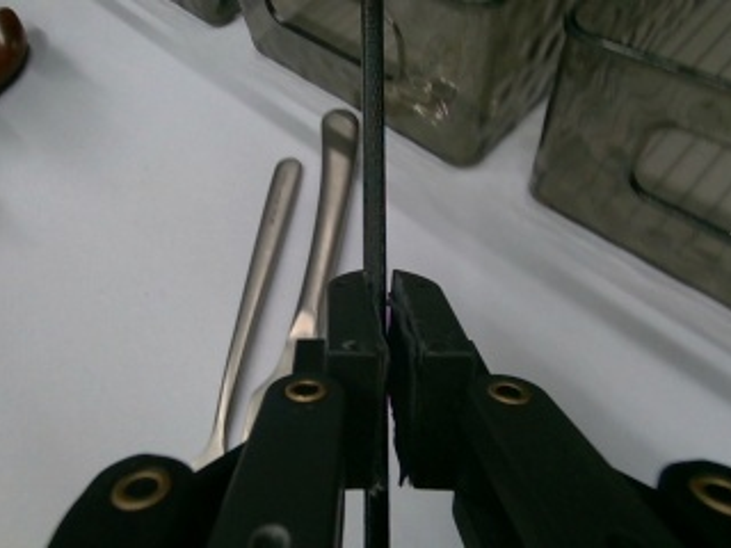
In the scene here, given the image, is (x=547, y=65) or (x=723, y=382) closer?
(x=723, y=382)

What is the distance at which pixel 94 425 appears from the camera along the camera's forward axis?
0.18 m

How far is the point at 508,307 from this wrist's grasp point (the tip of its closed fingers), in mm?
87

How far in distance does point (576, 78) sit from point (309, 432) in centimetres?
13.7

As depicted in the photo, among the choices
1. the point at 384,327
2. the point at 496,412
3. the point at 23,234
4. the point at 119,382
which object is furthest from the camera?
the point at 23,234

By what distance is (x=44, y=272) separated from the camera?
0.718 ft

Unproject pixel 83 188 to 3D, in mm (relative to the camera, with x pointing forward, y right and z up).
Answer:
(241, -143, 44)

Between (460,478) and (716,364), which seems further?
(716,364)

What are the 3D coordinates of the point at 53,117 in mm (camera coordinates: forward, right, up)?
(271, -179, 90)

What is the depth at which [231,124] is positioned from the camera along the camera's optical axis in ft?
0.81

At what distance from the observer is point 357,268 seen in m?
0.20

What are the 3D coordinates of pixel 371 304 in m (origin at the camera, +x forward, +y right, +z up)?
(0.089, 0.001, -0.005)

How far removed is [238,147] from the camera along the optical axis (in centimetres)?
23.9

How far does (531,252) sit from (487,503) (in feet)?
0.47

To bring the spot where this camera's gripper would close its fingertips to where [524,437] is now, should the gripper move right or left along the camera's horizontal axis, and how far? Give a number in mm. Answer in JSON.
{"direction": "right", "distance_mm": 19}

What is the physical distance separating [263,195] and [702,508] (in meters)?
0.20

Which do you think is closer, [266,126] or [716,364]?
[716,364]

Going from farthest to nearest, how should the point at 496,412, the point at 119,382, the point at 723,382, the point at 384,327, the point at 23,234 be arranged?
the point at 23,234, the point at 119,382, the point at 723,382, the point at 384,327, the point at 496,412

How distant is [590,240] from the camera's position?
19.3 cm

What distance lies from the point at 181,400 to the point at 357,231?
0.316ft

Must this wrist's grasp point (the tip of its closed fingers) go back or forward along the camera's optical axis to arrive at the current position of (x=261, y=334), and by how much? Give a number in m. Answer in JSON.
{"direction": "forward", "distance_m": 0.079}

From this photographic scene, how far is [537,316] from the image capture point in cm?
18.1

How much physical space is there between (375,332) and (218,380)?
0.402 feet

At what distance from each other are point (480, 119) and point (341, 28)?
0.07 m

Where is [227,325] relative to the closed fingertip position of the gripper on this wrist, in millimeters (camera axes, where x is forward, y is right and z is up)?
(81, -55, -14)

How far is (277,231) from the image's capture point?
0.689ft

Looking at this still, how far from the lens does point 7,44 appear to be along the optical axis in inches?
11.25
